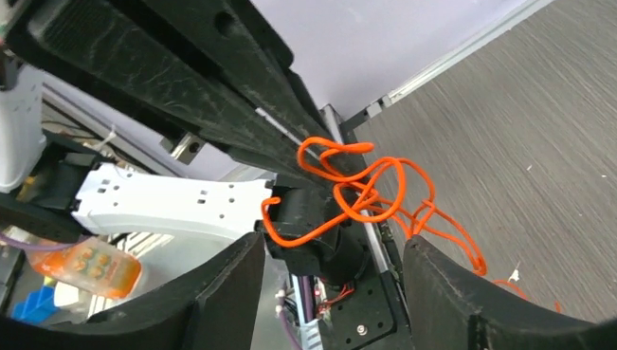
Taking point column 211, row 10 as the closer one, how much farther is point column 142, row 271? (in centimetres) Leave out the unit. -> 62.2
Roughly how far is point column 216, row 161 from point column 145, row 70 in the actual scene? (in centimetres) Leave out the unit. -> 62.4
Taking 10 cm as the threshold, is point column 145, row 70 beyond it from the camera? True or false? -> True.
